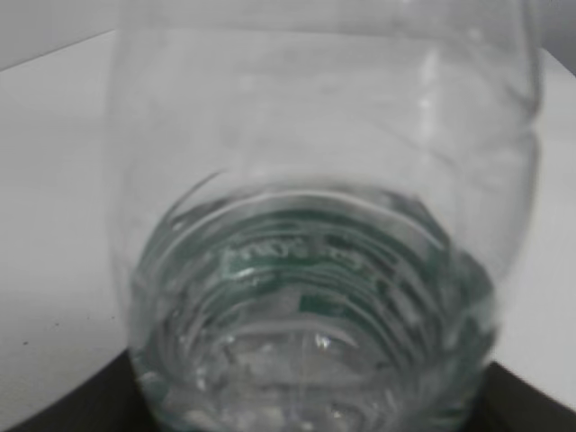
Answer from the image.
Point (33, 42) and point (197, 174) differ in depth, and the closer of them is point (197, 174).
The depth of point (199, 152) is 32.0 cm.
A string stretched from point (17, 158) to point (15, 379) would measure 18.9 cm.
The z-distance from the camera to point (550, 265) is 22.2 cm.
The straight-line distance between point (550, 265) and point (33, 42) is 54.0 cm.
